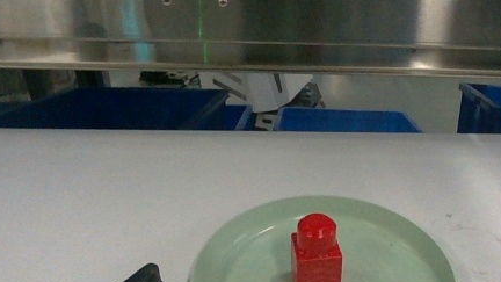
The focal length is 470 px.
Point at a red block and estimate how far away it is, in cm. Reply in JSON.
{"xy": [317, 258], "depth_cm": 30.4}
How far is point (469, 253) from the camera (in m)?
0.377
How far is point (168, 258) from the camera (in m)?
0.360
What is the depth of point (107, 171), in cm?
47.5
